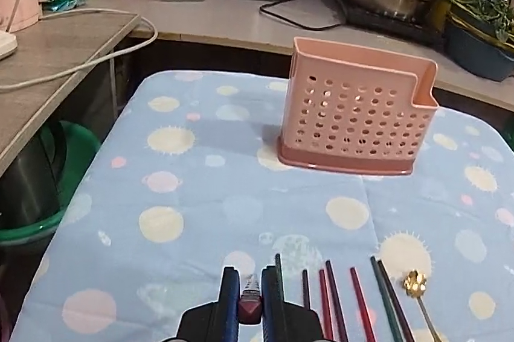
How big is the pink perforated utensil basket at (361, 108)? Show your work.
True size ≈ 16.1 cm
Opposite edges: (349, 173), (370, 47)
Size in the image = √((370 - 349)² + (173 - 47)²) = 128 px
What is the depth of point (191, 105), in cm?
54.6
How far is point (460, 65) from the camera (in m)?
0.796
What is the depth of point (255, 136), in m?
0.503
